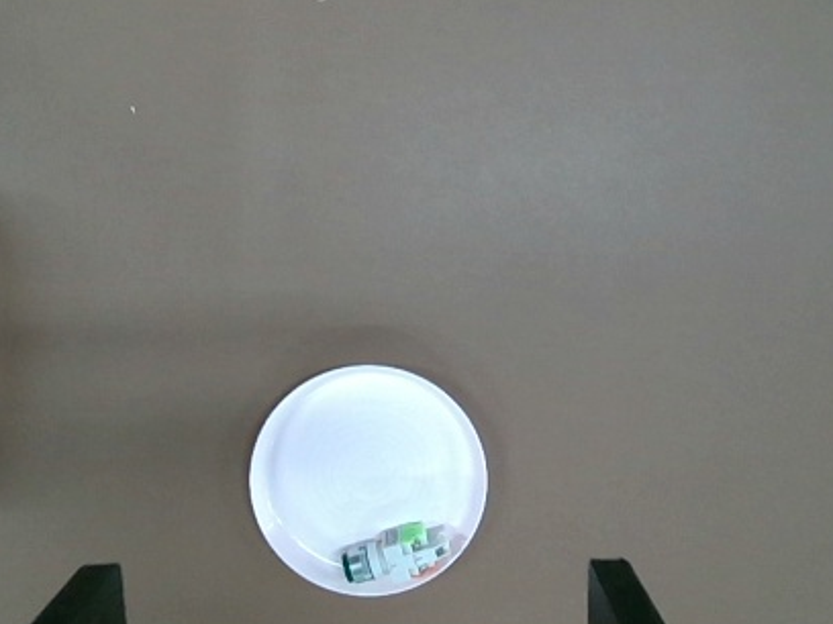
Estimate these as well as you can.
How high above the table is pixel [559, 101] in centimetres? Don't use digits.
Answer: zero centimetres
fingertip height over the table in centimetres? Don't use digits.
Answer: forty-six centimetres
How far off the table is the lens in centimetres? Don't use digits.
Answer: sixty-two centimetres
